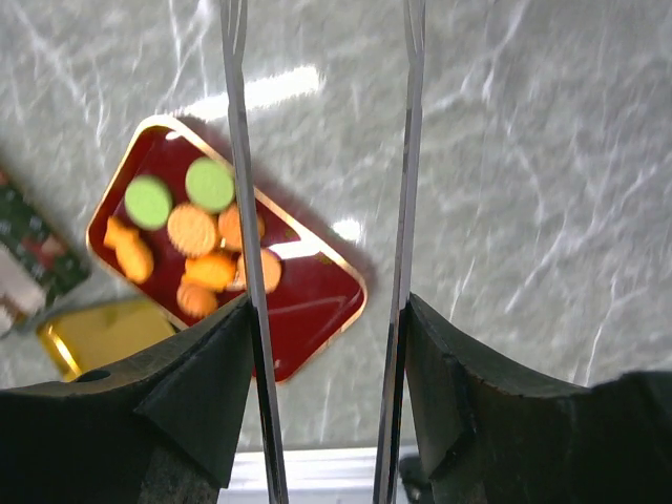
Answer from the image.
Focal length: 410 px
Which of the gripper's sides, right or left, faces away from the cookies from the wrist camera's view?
Right
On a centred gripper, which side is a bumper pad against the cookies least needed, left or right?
Right
